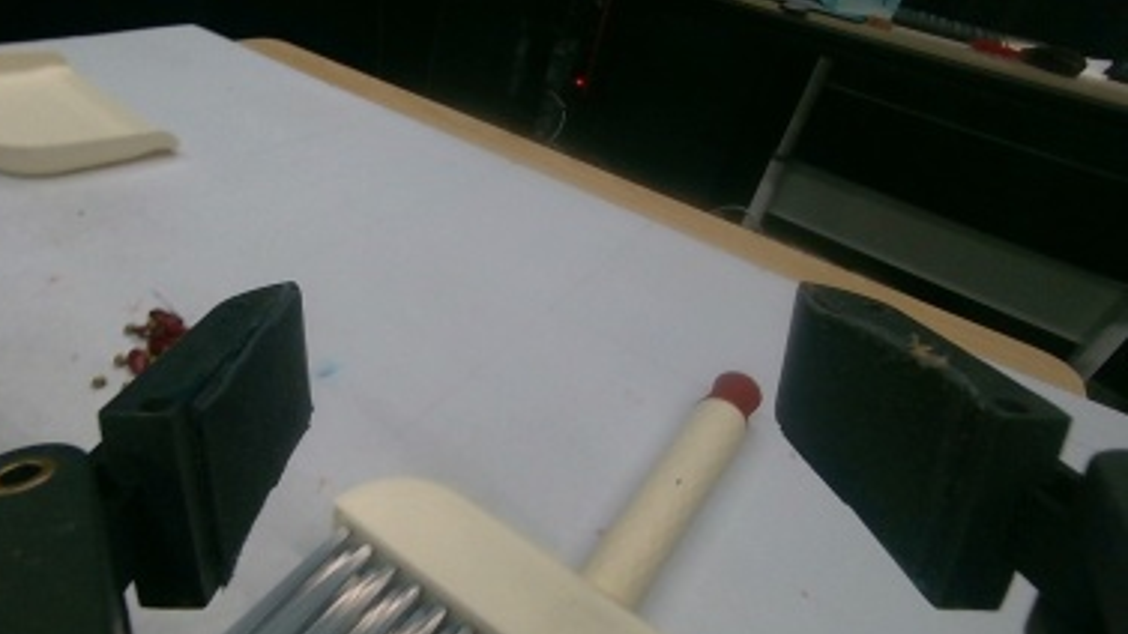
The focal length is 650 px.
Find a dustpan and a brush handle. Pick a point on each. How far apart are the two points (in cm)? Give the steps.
Dustpan: at (7, 103), depth ≈ 42.9 cm
Brush handle: at (635, 545), depth ≈ 22.6 cm
Gap in the image plane ≈ 43.2 cm
Depth gap = 42.9 − 22.6 = 20.3 cm
Total distance = √(gap in the image plane² + depth gap²) = √(43.2² + 20.3²) = 47.7 cm
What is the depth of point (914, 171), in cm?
140.8
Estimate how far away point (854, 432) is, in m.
0.083
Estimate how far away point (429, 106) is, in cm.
60.8
